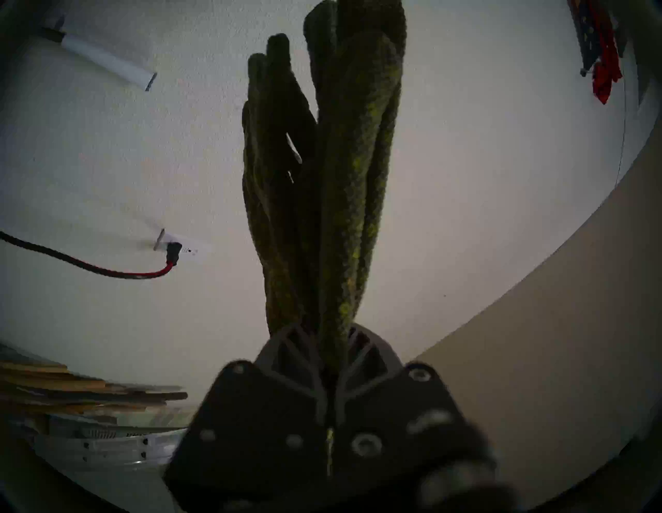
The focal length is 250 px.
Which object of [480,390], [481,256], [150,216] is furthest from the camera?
[480,390]

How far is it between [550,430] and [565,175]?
154.8cm

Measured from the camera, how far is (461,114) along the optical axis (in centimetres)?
54.6

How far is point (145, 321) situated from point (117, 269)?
0.224 meters

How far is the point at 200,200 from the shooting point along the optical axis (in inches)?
19.23

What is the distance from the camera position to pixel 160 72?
316 mm

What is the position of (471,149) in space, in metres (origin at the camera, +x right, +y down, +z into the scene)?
(0.388, -0.274, 0.634)

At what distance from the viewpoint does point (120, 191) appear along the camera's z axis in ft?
1.373

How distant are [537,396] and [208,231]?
2.042 metres

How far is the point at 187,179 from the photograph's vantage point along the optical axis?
0.450 meters

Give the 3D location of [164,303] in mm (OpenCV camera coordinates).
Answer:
(-446, 143, 650)

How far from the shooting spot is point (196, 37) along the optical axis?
30.0 centimetres

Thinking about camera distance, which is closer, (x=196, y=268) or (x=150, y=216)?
(x=150, y=216)

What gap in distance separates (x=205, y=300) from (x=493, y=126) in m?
0.925

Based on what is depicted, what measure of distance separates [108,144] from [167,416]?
61.04 inches

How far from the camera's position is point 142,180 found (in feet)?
1.379

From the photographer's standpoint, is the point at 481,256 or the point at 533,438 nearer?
the point at 481,256

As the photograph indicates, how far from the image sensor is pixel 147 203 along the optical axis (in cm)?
45.4

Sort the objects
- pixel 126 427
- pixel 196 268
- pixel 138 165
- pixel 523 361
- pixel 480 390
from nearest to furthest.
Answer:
pixel 138 165 → pixel 196 268 → pixel 126 427 → pixel 523 361 → pixel 480 390

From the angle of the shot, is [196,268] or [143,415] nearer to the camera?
[196,268]

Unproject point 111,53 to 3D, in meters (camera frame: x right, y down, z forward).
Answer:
(-0.297, -0.272, 0.253)

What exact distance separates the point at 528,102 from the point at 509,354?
159.5 centimetres

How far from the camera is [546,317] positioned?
4.662ft
